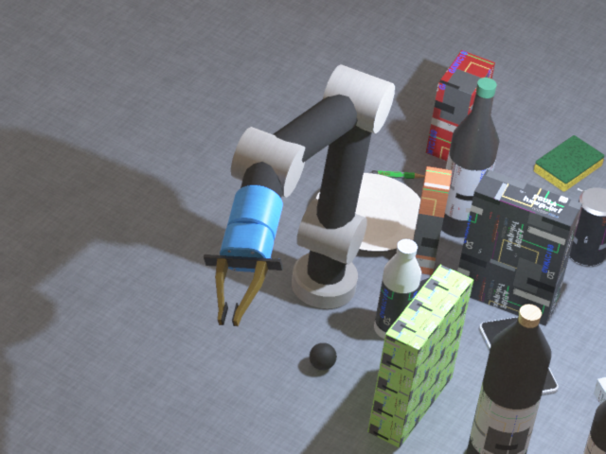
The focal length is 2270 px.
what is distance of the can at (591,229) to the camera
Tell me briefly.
Its depth is about 3.66 m.
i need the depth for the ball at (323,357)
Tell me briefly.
It's 3.46 m away.
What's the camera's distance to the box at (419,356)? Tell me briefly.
I'd say 3.26 m.
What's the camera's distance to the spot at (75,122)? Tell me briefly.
3.85 m, roughly.
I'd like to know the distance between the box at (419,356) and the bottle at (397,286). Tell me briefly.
About 0.23 m.
